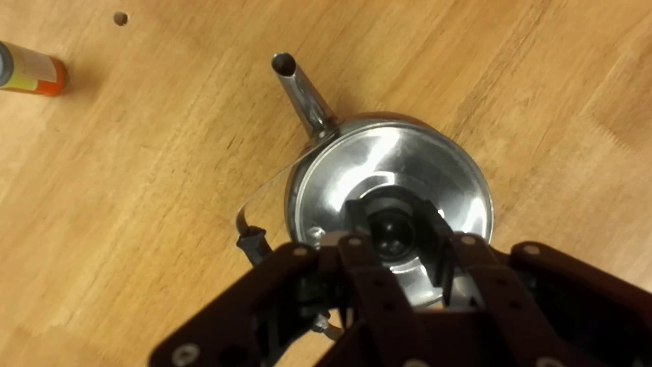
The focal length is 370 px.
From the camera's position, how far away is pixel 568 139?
0.27 m

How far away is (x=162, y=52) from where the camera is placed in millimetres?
258

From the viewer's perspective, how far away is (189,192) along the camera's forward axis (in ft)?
0.90

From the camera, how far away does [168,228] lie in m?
0.28

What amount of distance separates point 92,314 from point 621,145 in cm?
41.3

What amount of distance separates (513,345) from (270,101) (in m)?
0.22

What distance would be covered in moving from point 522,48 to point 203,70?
0.22 m

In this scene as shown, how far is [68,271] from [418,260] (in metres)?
0.26

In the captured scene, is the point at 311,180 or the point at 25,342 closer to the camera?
the point at 311,180

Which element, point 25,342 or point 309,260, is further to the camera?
point 25,342

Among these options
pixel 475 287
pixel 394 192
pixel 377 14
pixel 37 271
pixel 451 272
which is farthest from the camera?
pixel 37 271

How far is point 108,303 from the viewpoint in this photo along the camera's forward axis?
0.943ft

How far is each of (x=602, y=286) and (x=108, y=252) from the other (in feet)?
0.98

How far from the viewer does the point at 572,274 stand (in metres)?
0.11

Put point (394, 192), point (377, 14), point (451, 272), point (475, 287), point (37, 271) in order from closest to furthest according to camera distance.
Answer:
point (475, 287) < point (451, 272) < point (394, 192) < point (377, 14) < point (37, 271)

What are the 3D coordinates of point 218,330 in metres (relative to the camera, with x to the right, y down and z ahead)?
(-0.025, 0.033, 0.086)

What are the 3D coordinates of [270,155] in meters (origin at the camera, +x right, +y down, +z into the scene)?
(-0.041, -0.022, 0.270)

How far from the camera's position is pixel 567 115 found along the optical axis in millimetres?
265

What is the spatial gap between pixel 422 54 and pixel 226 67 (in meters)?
0.14

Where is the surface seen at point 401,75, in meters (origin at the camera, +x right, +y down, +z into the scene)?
(0.052, -0.077, 0.261)

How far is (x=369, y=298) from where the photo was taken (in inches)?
3.55

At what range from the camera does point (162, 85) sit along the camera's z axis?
262mm

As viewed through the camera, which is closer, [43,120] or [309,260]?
[309,260]
